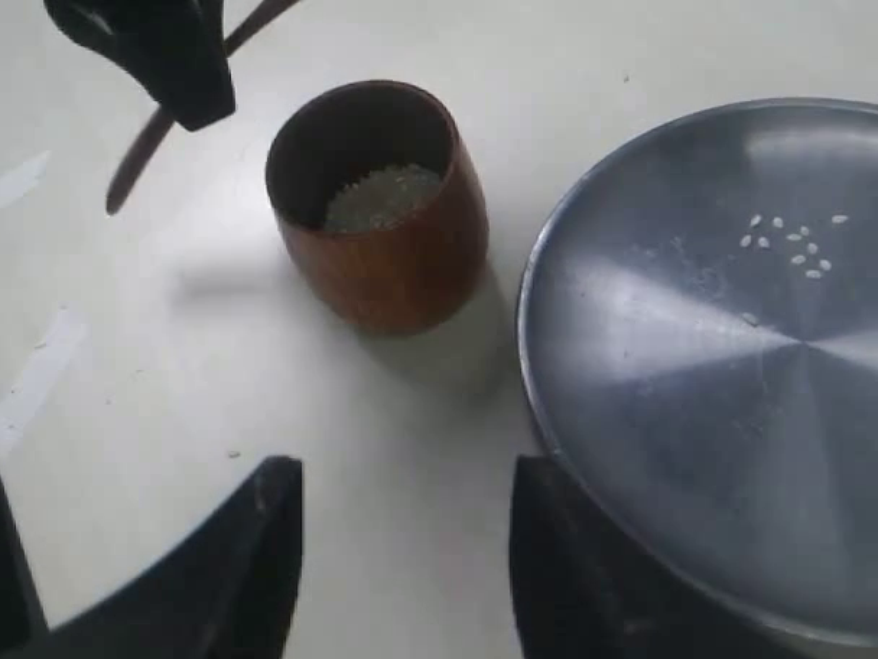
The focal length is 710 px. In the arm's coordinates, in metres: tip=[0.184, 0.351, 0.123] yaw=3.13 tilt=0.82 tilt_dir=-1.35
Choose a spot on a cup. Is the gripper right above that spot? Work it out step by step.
Cup: at (394, 278)
Spot straight below the gripper: (498, 578)
Offset right in the picture ~ -0.025 m
Offset up in the picture ~ 0.089 m
Picture right, in the arm's axes = (cos(yaw), sin(yaw)) = (cos(3.13), sin(3.13)) = (-1.000, 0.012)
Picture up, in the arm's axes = (-sin(yaw), cos(yaw)) = (-0.012, -1.000)
Move = offset right * picture right + offset up * picture up = -0.025 * (-1.000, 0.012) + 0.089 * (-0.012, -1.000) = (0.024, -0.089) m
Goal = tip + move = (0.184, 0.351) + (0.024, -0.089) = (0.208, 0.262) m
Distance to move = sqrt(0.024**2 + (-0.089)**2) = 0.092 m
Lined up (within 0.02 m)? 0.092 >= 0.02, so no
